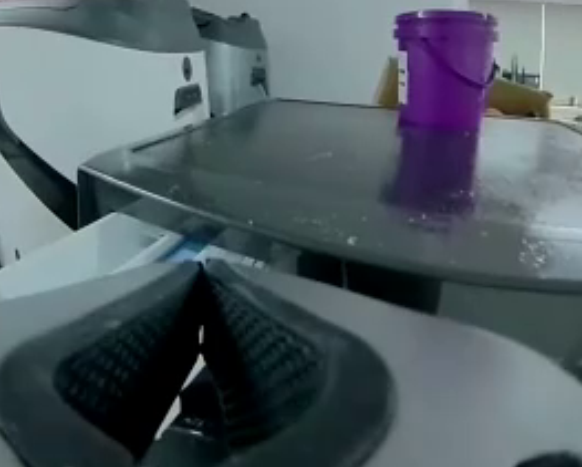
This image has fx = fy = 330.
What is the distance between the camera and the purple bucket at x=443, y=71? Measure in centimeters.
About 45.2 cm.
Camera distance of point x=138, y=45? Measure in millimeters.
About 450 mm.
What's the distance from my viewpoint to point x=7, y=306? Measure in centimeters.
About 6.3 cm.
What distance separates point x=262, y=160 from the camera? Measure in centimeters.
About 32.5 cm.
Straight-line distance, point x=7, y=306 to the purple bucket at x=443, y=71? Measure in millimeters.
About 546 mm.
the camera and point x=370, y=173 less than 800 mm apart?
Yes.
